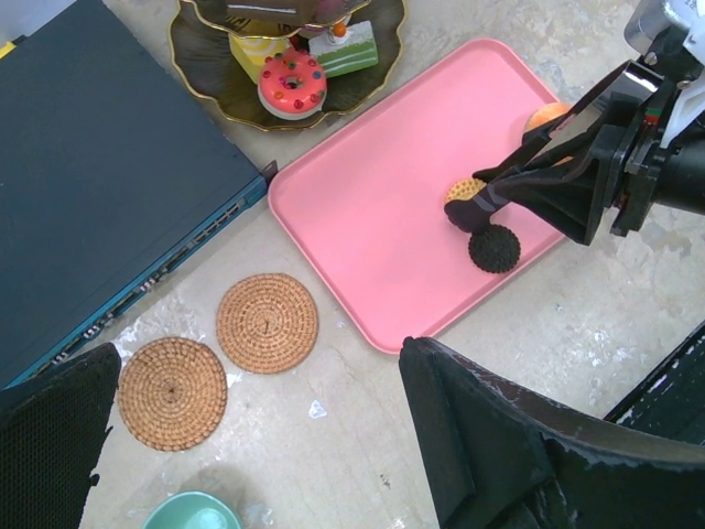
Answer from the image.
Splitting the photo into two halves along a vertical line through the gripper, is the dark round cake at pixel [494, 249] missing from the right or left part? Left
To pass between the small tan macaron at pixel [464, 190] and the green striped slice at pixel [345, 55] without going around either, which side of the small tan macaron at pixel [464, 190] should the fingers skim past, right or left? Left
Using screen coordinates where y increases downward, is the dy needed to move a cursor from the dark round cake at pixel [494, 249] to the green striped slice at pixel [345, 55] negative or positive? Negative
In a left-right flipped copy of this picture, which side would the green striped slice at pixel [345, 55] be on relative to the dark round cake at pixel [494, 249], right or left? Right
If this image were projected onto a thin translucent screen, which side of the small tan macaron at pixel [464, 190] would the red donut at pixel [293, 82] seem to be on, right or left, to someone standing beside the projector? Left
